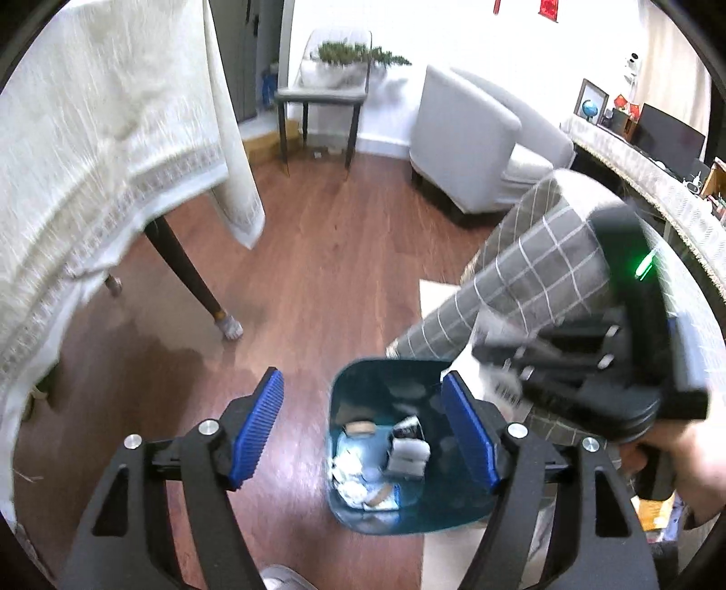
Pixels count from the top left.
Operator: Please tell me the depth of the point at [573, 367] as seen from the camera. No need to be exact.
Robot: 0.12 metres.
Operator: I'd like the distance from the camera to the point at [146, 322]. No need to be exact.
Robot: 0.64 metres.
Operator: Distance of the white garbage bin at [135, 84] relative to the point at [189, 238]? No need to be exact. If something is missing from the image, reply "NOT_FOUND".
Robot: NOT_FOUND
